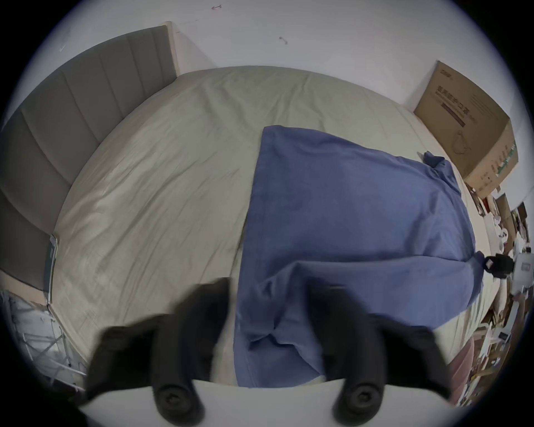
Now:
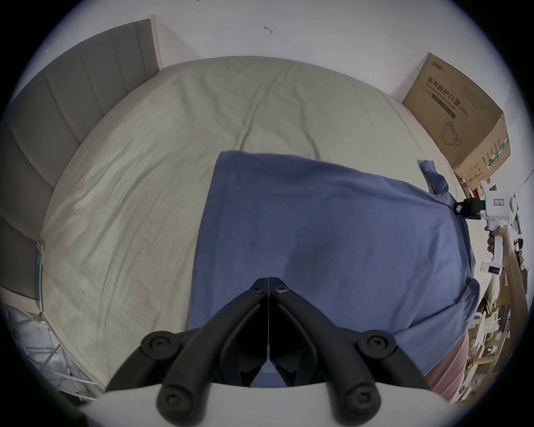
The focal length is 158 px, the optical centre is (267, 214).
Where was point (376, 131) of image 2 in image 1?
[389, 142]
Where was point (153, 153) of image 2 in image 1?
[181, 158]
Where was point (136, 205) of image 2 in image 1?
[165, 207]
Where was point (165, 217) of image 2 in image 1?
[196, 219]
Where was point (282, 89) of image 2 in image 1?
[300, 101]
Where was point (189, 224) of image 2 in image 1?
[221, 227]
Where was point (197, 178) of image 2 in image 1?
[227, 184]
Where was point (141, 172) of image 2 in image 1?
[169, 176]
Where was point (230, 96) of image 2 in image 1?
[252, 106]
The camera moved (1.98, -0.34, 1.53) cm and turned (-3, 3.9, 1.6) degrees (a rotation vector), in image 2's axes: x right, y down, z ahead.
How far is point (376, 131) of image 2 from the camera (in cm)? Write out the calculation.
Same point in image 1: (389, 142)
Lens distortion: too large to triangulate
Depth by eye ≈ 29.1 cm
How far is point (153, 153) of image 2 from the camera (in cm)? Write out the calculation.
Same point in image 1: (181, 158)
Lens distortion: too large to triangulate
Depth by eye ≈ 19.5 cm
